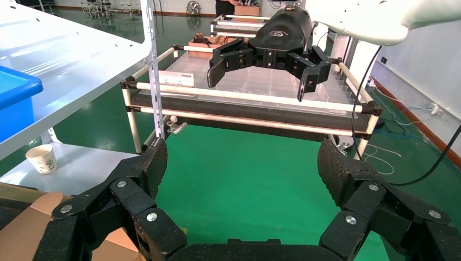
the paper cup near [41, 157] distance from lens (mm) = 755
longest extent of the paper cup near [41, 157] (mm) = 94
